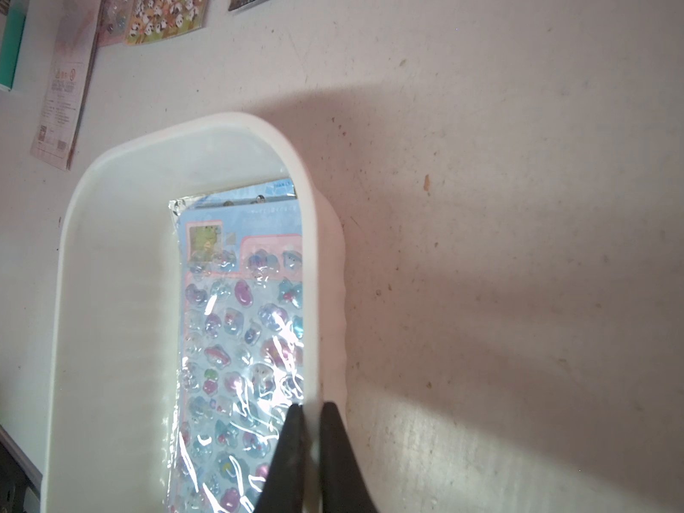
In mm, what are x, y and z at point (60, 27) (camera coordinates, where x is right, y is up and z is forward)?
(-337, 256, 305)

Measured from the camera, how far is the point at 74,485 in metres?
0.148

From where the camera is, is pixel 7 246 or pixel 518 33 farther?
pixel 7 246

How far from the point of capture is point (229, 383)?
0.159m

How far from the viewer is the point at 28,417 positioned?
26.0 cm

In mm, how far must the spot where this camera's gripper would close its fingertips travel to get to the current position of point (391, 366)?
62

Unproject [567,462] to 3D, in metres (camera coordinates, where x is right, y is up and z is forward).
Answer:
(0.086, -0.074, 0.122)

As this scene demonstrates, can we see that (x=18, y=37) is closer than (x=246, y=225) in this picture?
No

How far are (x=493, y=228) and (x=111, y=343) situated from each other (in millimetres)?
223

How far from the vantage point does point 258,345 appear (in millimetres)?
153

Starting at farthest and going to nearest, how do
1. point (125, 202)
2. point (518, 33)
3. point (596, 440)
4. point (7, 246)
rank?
point (7, 246) → point (125, 202) → point (518, 33) → point (596, 440)

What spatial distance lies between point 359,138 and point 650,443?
16.5 cm

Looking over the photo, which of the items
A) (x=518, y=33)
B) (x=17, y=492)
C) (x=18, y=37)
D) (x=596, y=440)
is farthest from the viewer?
(x=18, y=37)

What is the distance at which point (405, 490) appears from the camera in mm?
140

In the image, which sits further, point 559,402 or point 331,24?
point 331,24

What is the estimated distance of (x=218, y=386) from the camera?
163 mm

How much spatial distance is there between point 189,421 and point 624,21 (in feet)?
0.930

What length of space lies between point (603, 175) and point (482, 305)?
6.5 cm

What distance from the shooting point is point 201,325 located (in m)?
0.172

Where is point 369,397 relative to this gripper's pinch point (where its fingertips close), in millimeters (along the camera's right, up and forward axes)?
(23, -16, 54)

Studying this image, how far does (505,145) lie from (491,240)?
40 mm

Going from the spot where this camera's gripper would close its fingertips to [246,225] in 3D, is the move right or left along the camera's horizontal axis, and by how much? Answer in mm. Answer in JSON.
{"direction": "left", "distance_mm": 46}

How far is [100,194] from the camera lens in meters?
0.153

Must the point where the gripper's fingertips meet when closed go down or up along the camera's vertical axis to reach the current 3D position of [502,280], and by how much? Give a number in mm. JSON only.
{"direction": "up", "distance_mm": 41}

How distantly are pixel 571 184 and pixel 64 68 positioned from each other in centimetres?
47.5

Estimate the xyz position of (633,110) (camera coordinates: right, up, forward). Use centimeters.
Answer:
(11.1, 5.3, 12.5)

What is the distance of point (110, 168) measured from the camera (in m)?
0.145
